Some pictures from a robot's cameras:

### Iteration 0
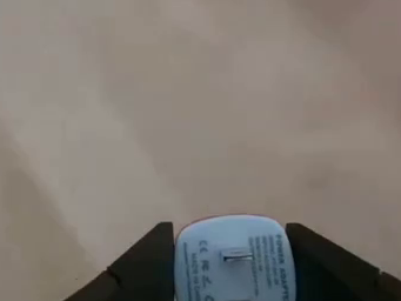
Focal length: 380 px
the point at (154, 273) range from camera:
0.072 meters.
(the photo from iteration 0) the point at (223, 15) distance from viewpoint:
0.183 meters.
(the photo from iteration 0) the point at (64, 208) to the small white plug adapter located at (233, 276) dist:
0.100 meters.

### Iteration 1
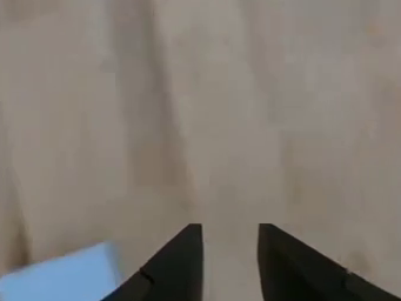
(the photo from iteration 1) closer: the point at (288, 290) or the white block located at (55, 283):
The point at (288, 290).
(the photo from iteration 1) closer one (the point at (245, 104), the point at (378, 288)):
The point at (378, 288).
